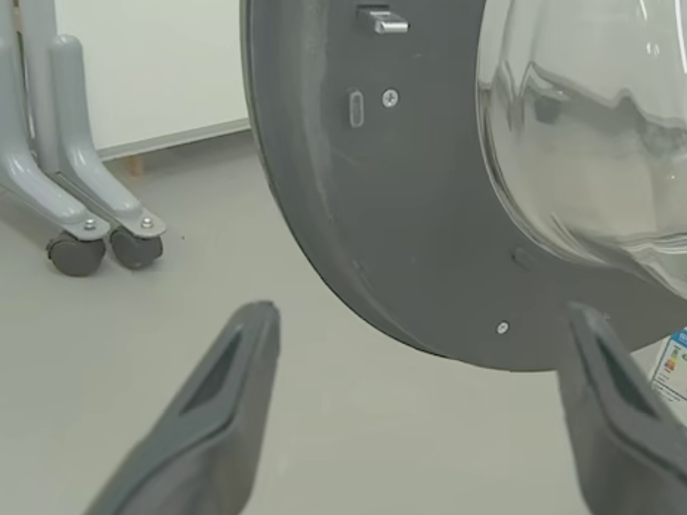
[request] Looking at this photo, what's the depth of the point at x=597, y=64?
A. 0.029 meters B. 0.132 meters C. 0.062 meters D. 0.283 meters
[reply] D
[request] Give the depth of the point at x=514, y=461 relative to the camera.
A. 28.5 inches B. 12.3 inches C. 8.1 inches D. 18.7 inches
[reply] A
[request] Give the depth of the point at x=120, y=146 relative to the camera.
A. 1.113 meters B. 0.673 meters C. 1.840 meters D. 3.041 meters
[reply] A
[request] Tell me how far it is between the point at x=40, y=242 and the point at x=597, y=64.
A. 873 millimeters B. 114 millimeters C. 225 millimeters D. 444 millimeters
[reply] A
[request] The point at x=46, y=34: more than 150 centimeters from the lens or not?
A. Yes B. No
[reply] B
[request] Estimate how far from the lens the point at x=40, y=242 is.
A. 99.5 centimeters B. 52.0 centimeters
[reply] A
